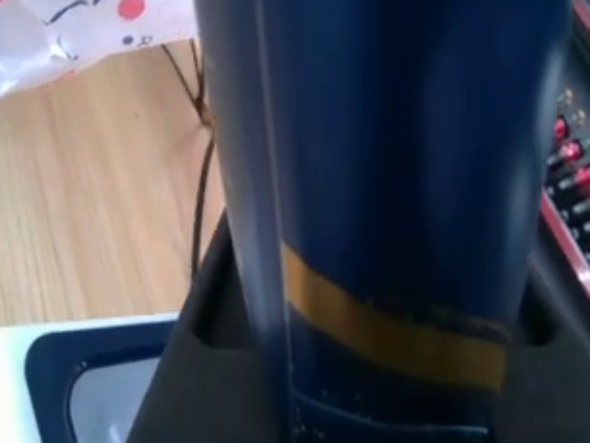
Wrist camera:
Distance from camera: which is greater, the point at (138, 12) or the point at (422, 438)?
The point at (138, 12)
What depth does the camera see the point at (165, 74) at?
20.2 inches
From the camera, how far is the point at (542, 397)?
2.9 inches
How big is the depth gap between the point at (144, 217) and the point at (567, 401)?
11.9 inches
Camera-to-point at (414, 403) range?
2.5 inches
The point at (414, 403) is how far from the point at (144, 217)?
12.9 inches
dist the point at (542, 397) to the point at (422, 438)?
0.6 inches
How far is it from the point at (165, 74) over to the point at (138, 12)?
10.6 inches
